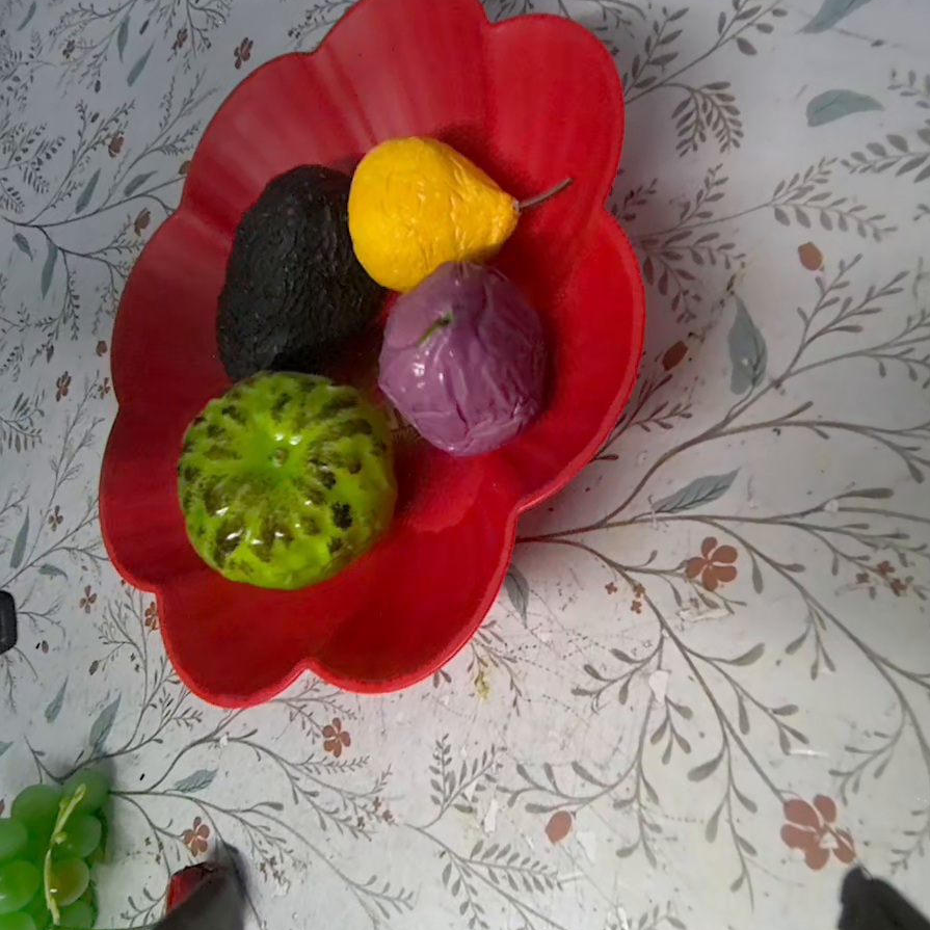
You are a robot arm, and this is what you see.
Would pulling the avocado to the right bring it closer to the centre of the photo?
yes
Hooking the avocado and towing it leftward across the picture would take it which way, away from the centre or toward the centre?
away from the centre
